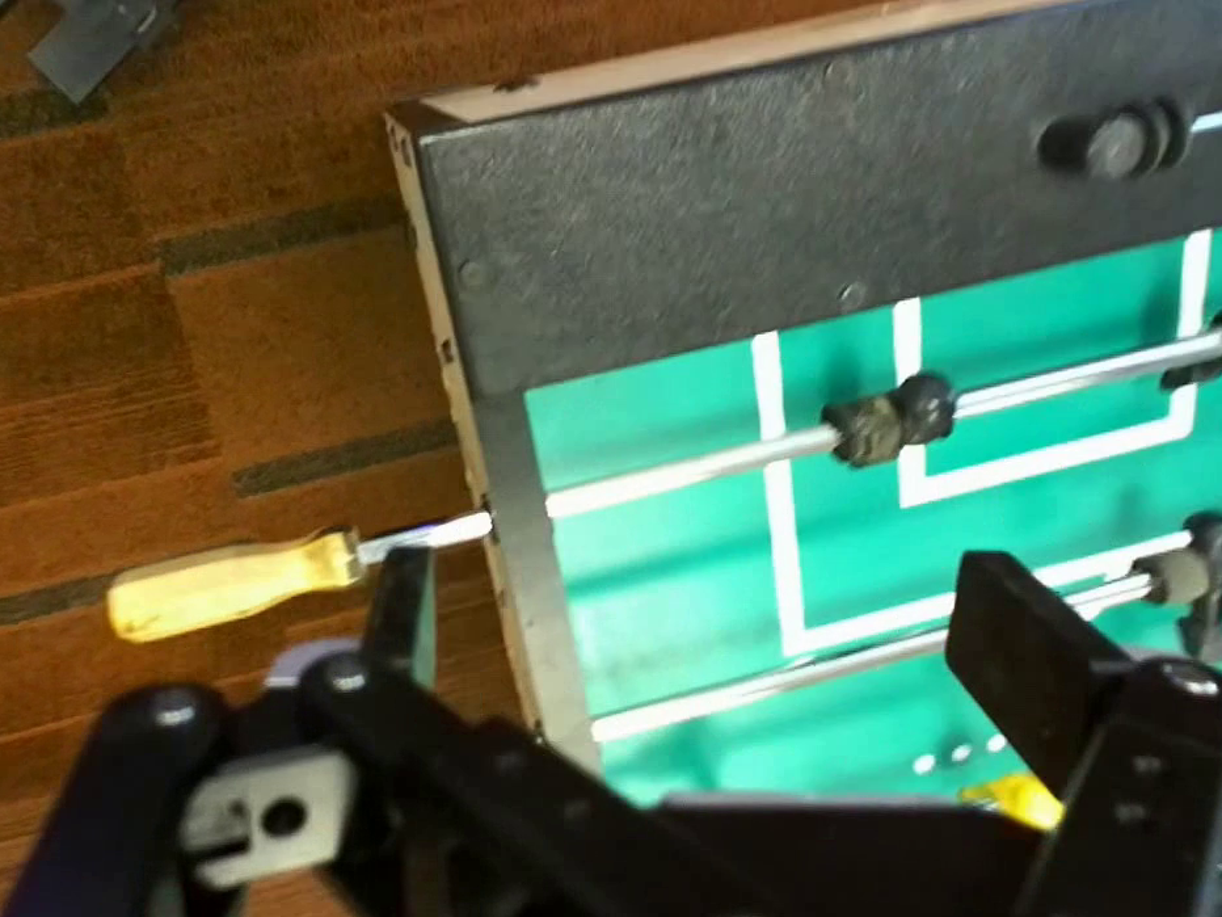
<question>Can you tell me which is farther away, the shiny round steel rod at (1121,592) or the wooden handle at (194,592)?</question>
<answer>The shiny round steel rod.</answer>
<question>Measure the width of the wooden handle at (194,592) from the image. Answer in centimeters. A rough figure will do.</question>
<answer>3 centimeters.</answer>
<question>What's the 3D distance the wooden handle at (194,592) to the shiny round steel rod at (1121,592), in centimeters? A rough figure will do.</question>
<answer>62 centimeters.</answer>
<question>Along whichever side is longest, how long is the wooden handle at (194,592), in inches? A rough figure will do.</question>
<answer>5 inches.</answer>
